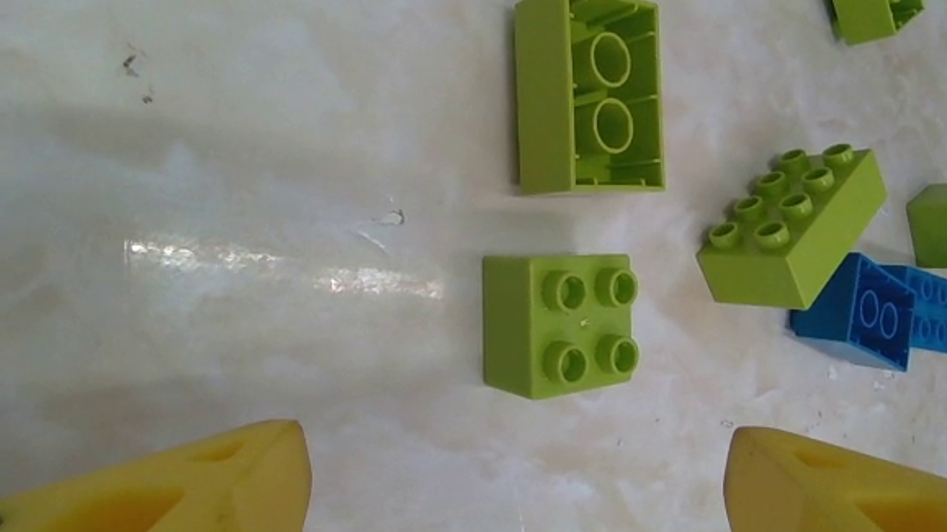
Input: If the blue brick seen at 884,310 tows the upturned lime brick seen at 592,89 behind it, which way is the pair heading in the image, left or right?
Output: right
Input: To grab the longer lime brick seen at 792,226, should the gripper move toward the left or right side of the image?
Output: right
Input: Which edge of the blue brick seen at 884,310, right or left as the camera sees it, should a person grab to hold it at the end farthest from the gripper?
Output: right
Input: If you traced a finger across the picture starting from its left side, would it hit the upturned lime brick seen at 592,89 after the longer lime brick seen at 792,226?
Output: no
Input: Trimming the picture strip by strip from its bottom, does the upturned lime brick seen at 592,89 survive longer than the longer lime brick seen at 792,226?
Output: yes
